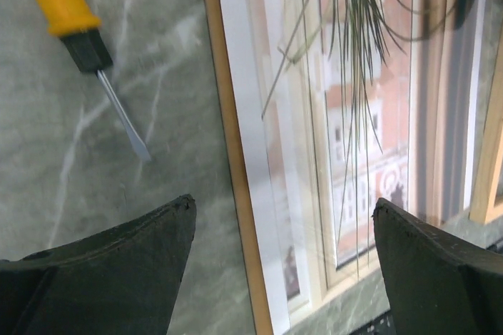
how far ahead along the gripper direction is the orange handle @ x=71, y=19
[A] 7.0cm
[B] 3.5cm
[B] 3.5cm
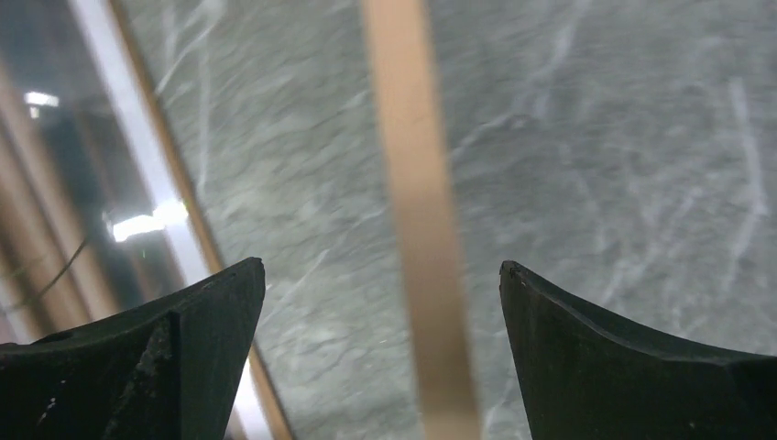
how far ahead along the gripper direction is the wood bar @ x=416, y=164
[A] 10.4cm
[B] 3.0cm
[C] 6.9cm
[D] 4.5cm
[B] 3.0cm
